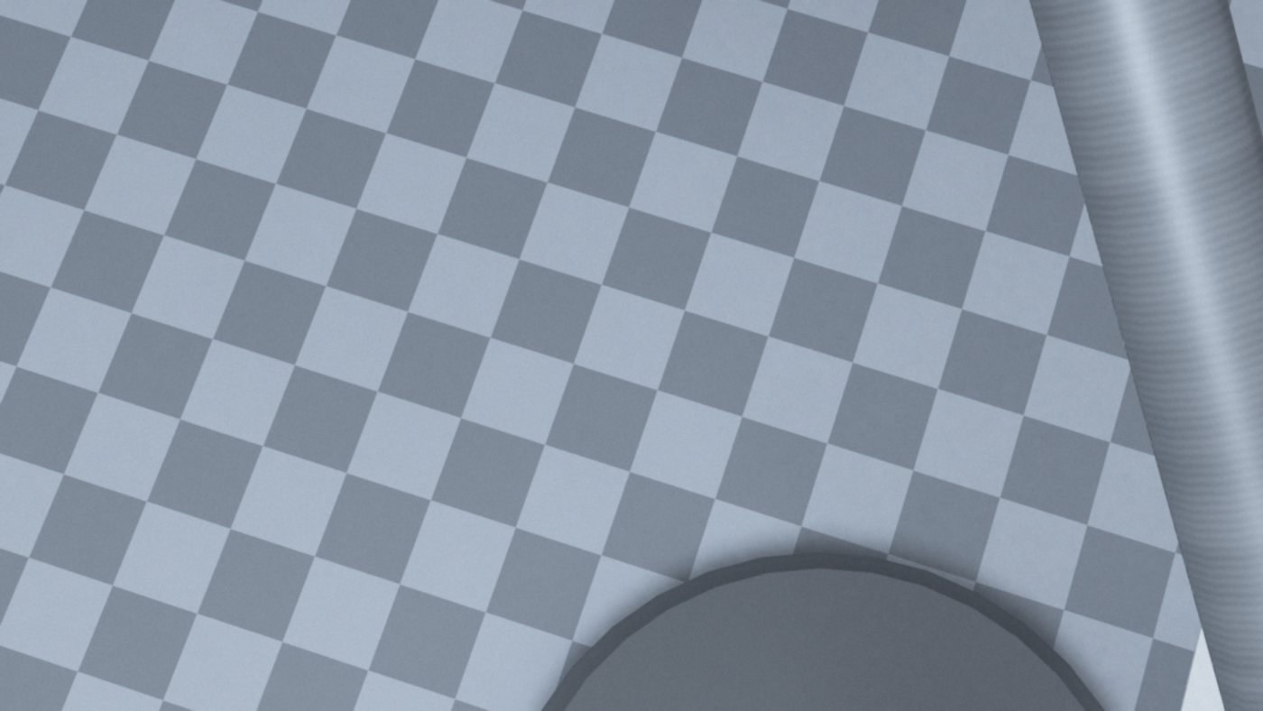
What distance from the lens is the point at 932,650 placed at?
510 mm

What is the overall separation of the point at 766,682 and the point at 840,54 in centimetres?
17.0

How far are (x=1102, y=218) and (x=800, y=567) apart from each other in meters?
0.378

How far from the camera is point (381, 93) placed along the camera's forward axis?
57.5cm

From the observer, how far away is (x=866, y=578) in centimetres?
51.5

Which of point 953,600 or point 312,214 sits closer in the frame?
point 953,600

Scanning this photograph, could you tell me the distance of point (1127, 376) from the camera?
55.0cm

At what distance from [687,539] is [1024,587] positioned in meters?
0.082

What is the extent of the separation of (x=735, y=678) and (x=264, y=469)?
0.128 meters

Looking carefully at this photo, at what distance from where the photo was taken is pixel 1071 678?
510mm

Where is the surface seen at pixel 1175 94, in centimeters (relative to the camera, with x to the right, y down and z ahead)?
(3.4, -1.6, 13.8)

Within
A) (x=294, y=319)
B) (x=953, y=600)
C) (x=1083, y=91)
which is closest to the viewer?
(x=1083, y=91)

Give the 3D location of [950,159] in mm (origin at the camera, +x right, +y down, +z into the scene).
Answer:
(82, -50, 568)

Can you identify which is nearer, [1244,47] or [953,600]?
[953,600]

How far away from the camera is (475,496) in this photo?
542 mm

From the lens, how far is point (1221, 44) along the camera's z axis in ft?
0.455

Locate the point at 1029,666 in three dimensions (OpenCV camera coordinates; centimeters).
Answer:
(9.1, 7.1, 50.8)

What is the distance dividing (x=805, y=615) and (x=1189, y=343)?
0.375 meters

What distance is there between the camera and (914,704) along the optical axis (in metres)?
0.506

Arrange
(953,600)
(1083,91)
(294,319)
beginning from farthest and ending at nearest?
(294,319) > (953,600) > (1083,91)

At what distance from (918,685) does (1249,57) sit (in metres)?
0.192

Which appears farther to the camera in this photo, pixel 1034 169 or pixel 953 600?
pixel 1034 169

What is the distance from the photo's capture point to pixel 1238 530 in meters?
0.145
